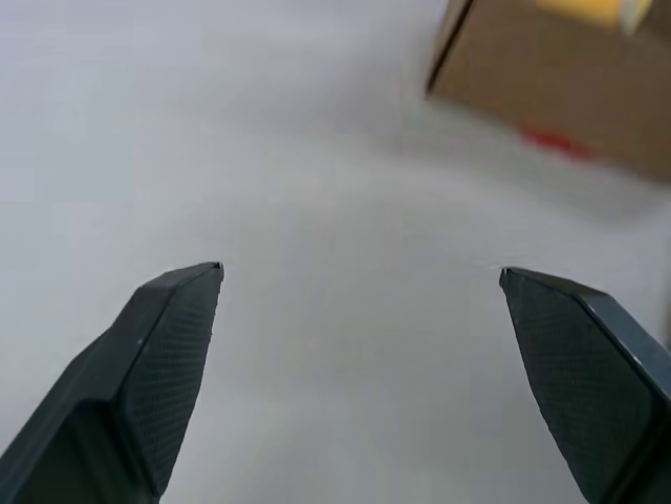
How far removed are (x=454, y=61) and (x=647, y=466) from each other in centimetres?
21.4

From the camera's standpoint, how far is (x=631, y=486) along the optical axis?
61mm

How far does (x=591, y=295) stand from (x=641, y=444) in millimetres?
24

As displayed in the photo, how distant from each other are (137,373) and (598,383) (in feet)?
0.235

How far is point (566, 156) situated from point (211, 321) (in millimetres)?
229

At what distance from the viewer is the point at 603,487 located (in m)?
0.065

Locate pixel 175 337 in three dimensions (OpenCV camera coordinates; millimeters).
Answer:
(-28, 15, 72)

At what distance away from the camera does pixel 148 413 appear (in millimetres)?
63

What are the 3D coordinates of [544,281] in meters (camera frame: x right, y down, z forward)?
(0.043, 0.006, 0.086)

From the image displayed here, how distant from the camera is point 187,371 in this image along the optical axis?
0.079 m

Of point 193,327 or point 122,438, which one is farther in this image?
point 193,327

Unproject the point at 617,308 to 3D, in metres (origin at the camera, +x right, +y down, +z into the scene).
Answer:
(0.048, 0.009, 0.069)

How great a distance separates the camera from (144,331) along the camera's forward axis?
2.51 inches

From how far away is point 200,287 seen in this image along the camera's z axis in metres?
0.087

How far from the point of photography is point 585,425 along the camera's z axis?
69mm

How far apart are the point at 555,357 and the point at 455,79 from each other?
0.638 feet

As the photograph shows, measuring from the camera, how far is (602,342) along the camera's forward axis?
6.4 centimetres

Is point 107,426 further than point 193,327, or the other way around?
point 193,327

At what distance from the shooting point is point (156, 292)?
7.2 cm

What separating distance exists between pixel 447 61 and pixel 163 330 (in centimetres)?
21.6

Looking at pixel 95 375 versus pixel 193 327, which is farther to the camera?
pixel 193 327
